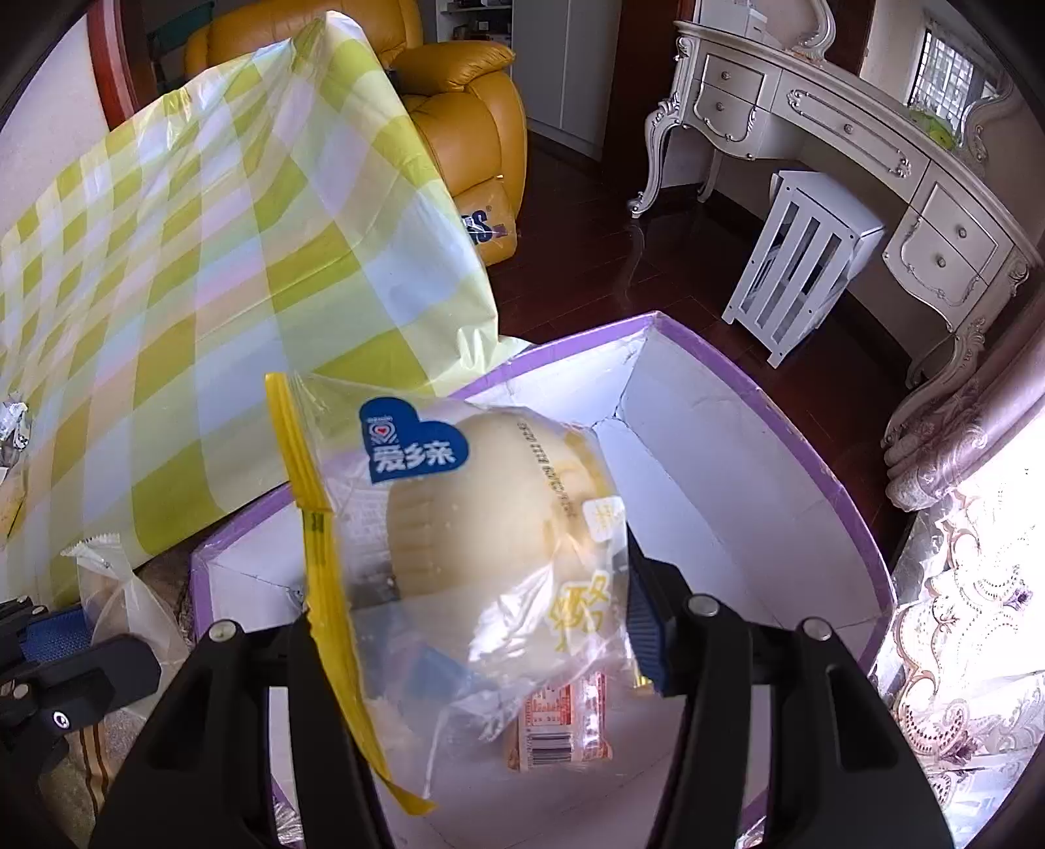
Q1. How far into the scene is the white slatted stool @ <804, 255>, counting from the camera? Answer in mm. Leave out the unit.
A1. 706

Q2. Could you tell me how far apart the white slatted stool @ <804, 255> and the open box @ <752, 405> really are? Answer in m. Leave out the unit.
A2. 0.830

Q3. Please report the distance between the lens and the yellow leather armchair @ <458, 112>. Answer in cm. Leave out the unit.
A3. 73.4

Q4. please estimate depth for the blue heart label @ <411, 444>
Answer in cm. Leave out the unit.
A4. 7.9

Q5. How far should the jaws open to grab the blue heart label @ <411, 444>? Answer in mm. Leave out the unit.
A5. 20

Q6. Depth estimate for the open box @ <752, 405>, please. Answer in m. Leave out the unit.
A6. 0.206

